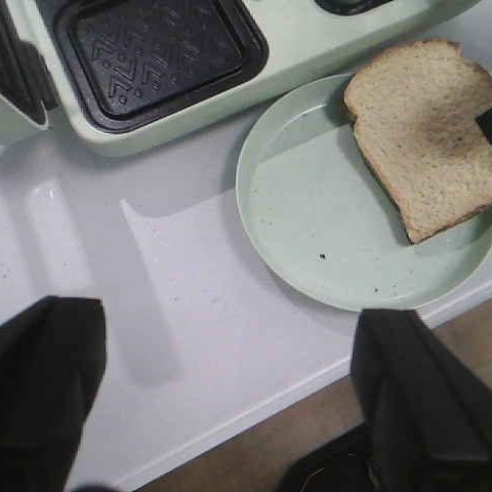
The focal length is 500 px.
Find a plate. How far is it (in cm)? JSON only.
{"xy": [321, 222], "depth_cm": 36.5}
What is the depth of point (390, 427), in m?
0.09
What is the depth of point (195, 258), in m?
0.36
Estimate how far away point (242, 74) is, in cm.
34.7
